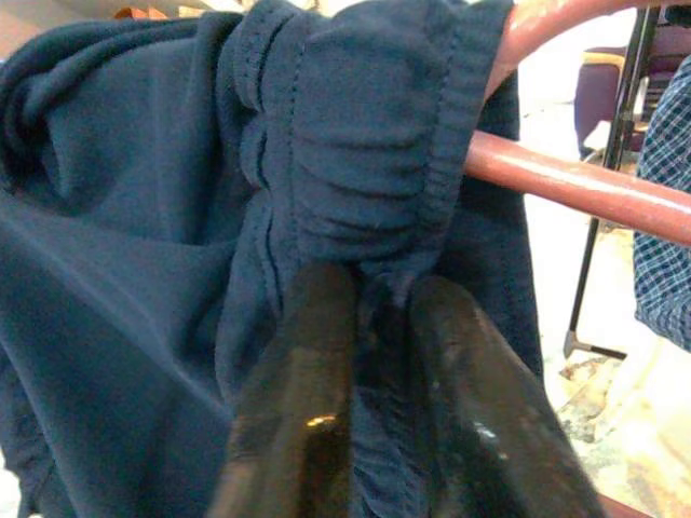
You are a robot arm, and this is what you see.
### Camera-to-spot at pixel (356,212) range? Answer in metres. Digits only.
0.086

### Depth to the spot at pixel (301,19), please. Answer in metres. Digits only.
0.085

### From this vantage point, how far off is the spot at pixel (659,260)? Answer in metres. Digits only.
0.607

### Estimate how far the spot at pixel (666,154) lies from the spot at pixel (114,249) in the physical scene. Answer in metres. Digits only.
0.658

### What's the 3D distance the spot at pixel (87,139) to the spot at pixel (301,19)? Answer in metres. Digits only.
0.079

